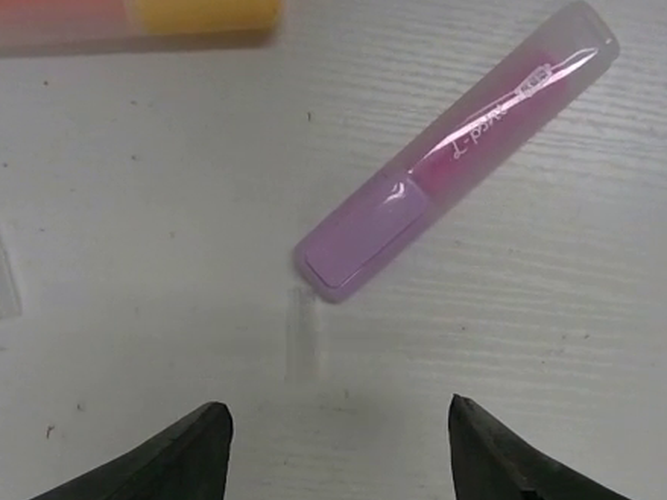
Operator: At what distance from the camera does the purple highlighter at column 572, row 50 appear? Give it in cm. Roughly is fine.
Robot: 18
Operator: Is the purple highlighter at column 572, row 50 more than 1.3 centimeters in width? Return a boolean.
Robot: true
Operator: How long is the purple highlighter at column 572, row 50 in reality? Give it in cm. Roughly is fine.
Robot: 12
